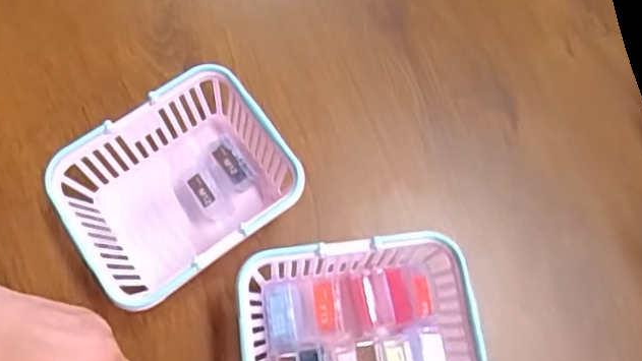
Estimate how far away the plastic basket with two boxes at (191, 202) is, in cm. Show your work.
Edges: (78, 251), (265, 114)
Real size ≈ 18.3 cm
Apparent size = √((265 − 78)² + (251 − 114)²) = 232 px
Focal length ≈ 600 px
Distance from the camera = focal length × real size ÷ apparent size = 600 × 18.3 ÷ 232 = 47.3 cm
